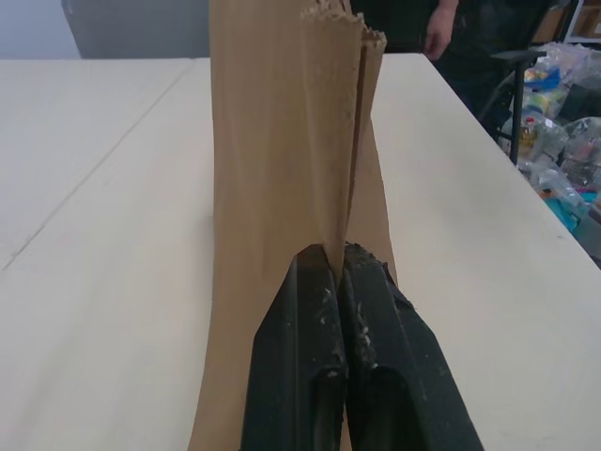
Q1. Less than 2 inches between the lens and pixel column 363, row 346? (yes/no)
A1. No

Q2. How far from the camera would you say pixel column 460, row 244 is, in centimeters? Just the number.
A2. 25.0

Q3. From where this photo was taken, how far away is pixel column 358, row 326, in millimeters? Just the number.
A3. 64

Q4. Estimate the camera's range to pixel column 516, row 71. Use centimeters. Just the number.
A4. 89.3

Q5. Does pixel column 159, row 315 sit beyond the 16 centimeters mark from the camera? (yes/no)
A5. Yes

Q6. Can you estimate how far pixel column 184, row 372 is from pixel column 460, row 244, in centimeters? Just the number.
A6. 19.0

